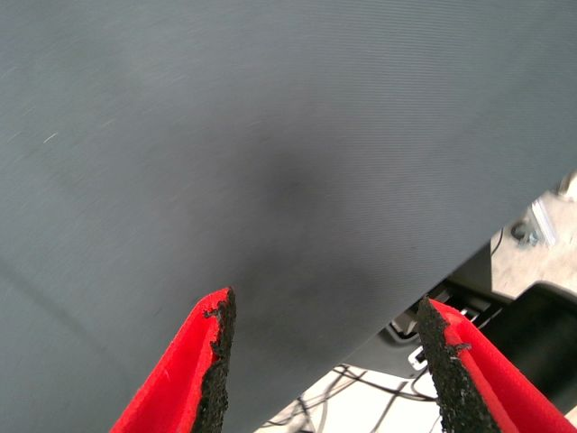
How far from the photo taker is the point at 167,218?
14.7 centimetres

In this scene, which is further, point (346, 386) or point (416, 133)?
point (346, 386)

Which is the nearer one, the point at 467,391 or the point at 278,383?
the point at 467,391

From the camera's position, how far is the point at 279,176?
0.153 meters

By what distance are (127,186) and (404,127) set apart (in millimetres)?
122

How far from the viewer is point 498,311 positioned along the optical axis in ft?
1.536

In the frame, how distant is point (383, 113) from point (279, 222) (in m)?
0.068

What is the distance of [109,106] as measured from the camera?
133 mm

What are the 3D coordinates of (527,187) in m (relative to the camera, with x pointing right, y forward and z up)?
(0.121, 0.179, 0.017)

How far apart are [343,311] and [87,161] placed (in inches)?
5.19

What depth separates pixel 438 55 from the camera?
155mm

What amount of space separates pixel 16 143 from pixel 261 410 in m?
0.161

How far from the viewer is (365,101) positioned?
153mm

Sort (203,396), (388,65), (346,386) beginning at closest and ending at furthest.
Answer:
(203,396) → (388,65) → (346,386)

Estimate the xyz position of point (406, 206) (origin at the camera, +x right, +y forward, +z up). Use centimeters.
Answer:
(5.4, 16.9, 0.7)

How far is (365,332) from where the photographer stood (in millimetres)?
179

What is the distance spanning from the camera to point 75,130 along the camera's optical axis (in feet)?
0.435

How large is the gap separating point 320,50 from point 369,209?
0.239ft

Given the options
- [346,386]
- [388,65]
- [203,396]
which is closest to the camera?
[203,396]

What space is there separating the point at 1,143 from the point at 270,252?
0.111 m

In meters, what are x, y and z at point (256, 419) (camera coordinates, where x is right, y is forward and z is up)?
(-0.020, 0.178, -0.102)

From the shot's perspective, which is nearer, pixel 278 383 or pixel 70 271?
pixel 70 271

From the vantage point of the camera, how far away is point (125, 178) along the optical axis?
14.0cm
